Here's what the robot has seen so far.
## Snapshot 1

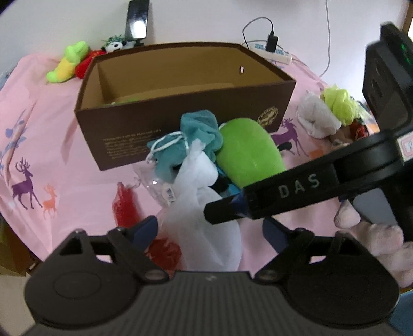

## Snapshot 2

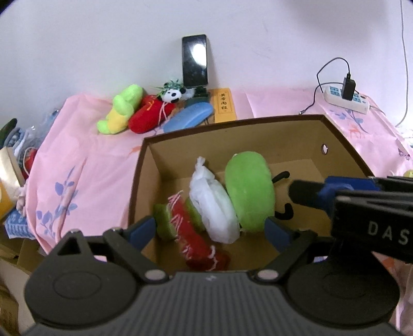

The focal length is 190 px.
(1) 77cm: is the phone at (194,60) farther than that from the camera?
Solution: No
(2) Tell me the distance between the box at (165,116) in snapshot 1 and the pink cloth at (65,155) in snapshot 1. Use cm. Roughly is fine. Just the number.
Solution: 24
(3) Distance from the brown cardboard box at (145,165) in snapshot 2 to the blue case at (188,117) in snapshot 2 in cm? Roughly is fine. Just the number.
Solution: 21
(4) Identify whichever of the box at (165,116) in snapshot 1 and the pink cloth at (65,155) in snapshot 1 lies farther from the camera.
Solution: pink cloth
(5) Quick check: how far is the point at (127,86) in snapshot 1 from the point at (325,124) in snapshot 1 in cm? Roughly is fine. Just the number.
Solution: 42
